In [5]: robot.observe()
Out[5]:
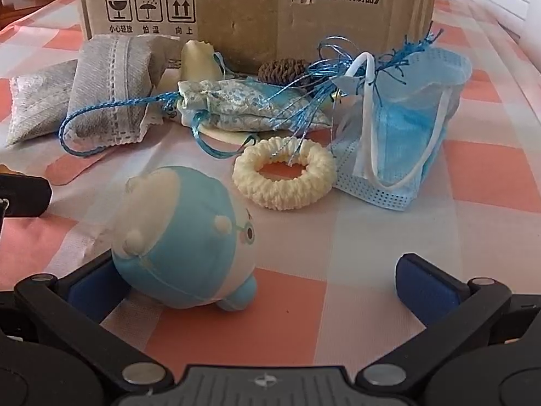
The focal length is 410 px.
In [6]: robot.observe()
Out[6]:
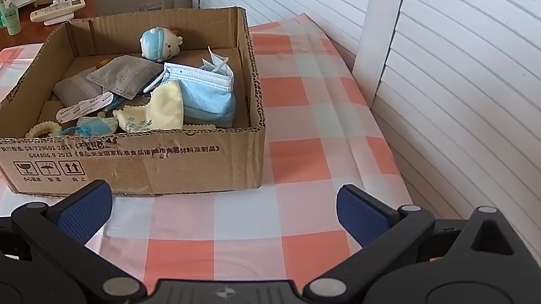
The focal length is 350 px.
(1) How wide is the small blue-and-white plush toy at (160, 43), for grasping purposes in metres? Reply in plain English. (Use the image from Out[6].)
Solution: Close to 0.053 meters.
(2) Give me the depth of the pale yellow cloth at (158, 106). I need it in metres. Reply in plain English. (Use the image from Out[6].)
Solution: Estimated at 0.344 meters.
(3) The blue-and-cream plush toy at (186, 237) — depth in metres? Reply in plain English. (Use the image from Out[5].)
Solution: Approximately 0.104 meters.
